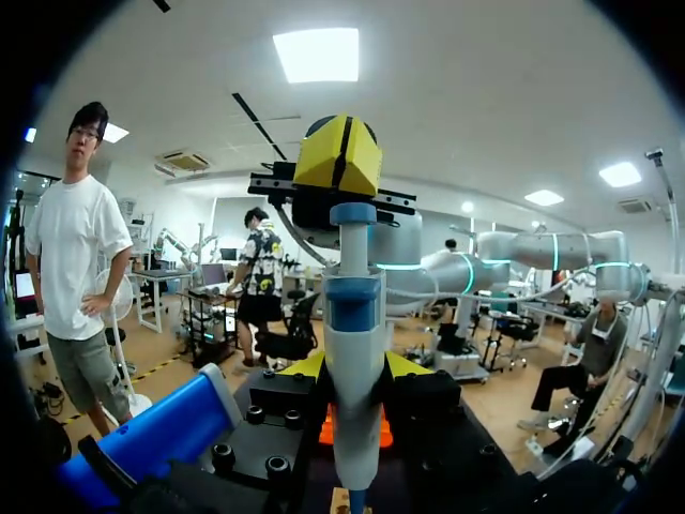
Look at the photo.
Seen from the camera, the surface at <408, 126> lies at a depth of 2091 mm.
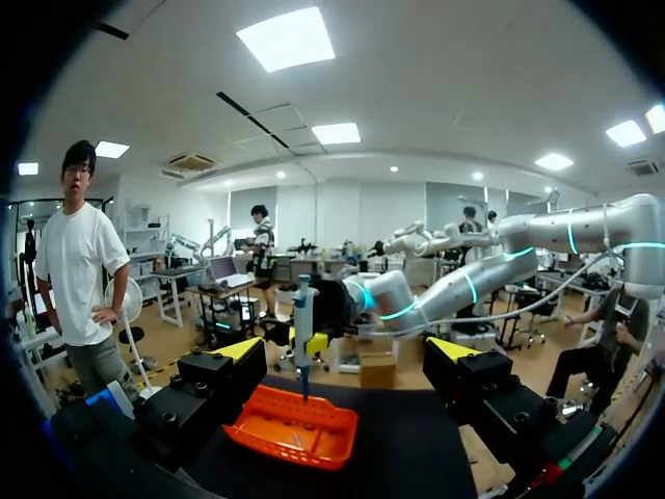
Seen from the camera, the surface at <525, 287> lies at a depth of 1756 mm.
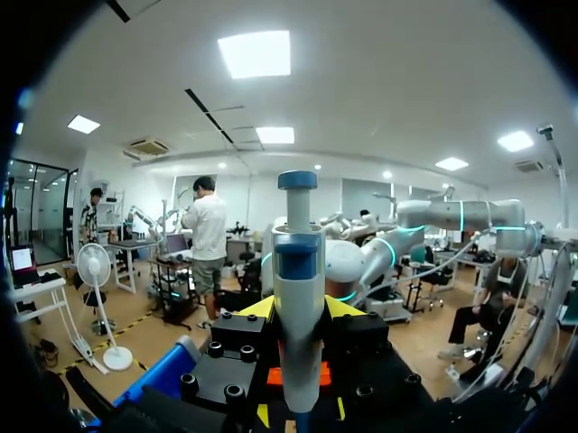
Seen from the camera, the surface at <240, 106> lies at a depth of 2032 mm.
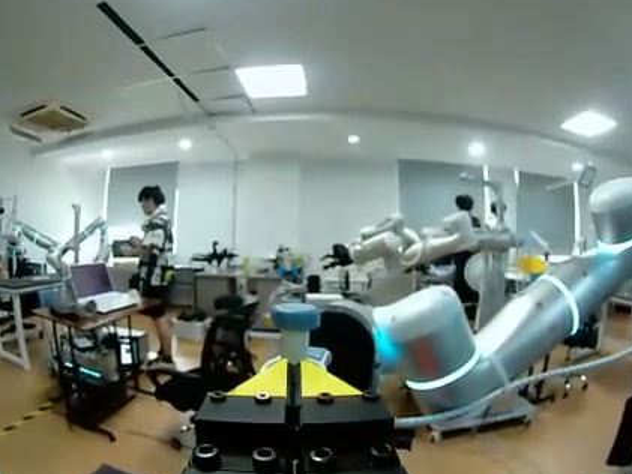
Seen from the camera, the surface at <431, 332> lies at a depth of 325 mm.
